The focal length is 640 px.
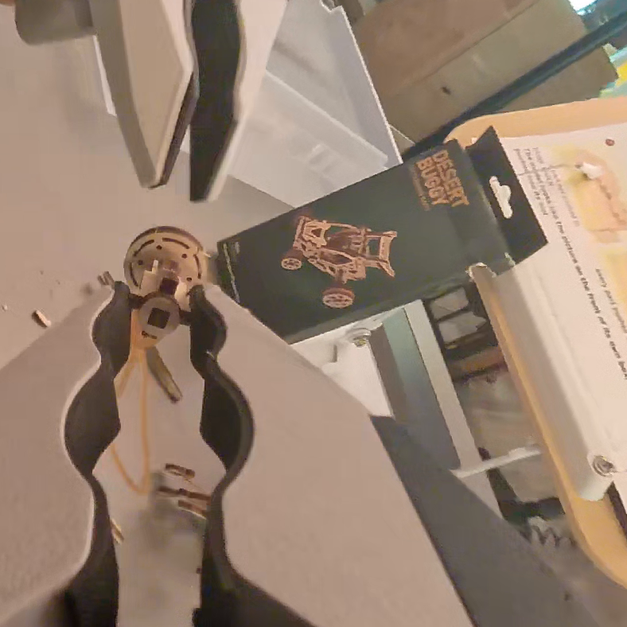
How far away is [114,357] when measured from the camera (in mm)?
117

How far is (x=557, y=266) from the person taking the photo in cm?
48.2

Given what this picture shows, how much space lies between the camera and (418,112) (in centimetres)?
383.1

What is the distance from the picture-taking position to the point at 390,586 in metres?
0.072

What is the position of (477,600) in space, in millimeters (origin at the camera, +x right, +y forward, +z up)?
(16, 73, -31)

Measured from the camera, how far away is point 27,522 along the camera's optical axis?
69 millimetres

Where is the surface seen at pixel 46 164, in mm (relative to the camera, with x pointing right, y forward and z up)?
(-172, 384, 94)

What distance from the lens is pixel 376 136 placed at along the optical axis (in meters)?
0.663

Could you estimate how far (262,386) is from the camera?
0.101 meters

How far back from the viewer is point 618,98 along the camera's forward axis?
1.841 feet

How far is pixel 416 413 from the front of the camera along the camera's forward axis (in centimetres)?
69.3
